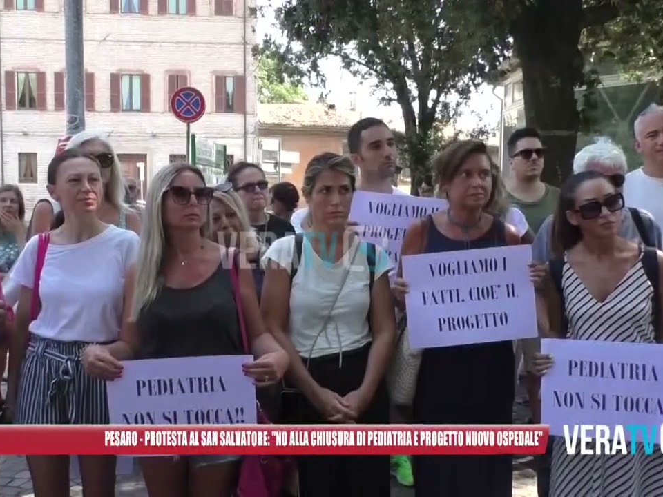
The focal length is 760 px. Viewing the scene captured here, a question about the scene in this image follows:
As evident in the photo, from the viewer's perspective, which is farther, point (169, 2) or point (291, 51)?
point (169, 2)

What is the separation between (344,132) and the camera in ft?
141

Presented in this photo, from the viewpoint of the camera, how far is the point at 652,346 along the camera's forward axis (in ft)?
9.86

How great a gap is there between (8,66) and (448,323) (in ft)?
120

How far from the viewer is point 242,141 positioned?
1441 inches

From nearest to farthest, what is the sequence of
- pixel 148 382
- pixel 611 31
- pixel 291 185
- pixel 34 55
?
pixel 148 382 → pixel 291 185 → pixel 611 31 → pixel 34 55

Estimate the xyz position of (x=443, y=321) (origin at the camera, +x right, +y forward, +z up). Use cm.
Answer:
(49, 331, -32)

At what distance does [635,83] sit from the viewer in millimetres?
14613

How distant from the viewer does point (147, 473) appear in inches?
120

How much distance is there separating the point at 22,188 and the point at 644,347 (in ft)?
114

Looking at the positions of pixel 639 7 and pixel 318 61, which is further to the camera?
pixel 318 61

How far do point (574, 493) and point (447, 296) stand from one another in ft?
3.15

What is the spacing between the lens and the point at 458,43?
23.3 ft

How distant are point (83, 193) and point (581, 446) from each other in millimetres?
2344

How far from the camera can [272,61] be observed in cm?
1532

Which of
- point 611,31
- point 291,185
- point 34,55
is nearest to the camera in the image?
point 291,185

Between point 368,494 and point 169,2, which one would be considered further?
point 169,2

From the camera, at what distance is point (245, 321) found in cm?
314

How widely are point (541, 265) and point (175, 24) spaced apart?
35339 millimetres

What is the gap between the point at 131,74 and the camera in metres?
35.6

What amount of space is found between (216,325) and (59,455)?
0.92 meters

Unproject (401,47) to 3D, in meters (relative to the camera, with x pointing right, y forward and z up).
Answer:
(0.77, 8.33, 2.20)

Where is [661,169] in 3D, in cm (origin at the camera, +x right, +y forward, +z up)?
(176, 412, 42)
